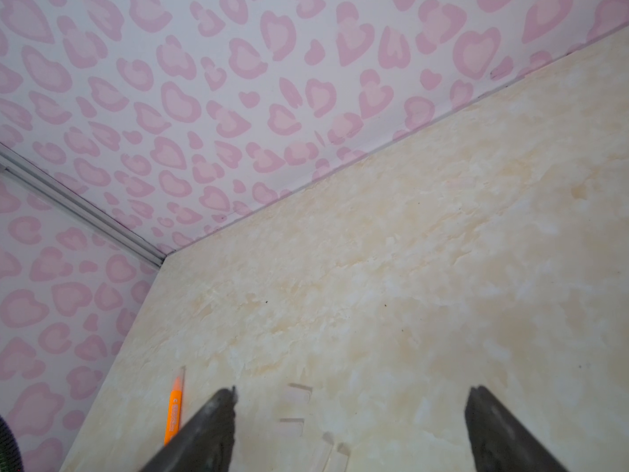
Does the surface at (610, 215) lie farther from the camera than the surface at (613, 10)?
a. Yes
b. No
b. No
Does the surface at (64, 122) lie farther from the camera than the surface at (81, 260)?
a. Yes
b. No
b. No
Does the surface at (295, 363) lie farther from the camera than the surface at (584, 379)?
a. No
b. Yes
b. Yes
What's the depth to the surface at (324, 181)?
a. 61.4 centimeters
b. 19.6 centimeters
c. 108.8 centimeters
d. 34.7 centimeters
a. 61.4 centimeters
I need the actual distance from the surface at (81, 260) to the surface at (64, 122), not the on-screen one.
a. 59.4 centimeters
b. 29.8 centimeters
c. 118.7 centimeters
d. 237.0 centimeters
b. 29.8 centimeters
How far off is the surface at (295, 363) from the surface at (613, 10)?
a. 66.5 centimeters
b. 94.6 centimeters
a. 66.5 centimeters
